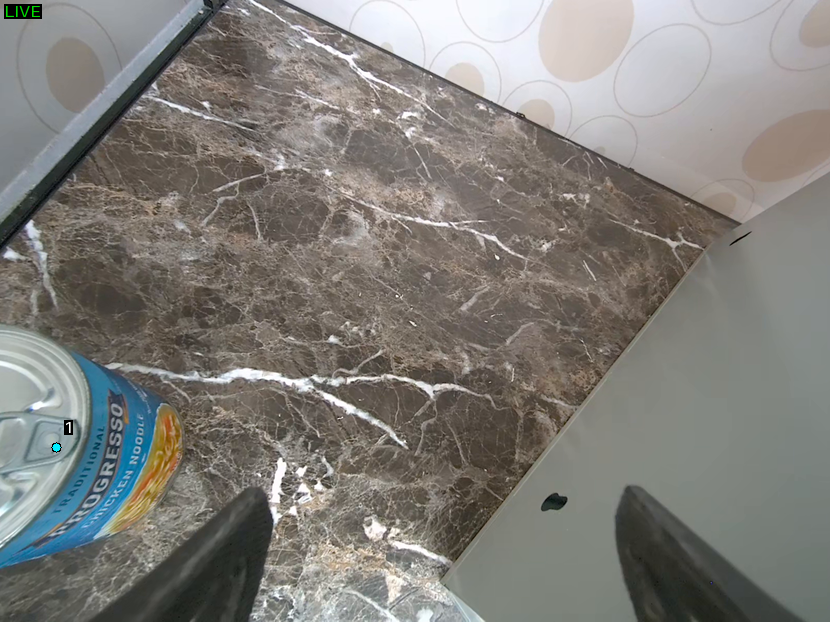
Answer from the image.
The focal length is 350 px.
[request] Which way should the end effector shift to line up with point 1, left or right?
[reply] left
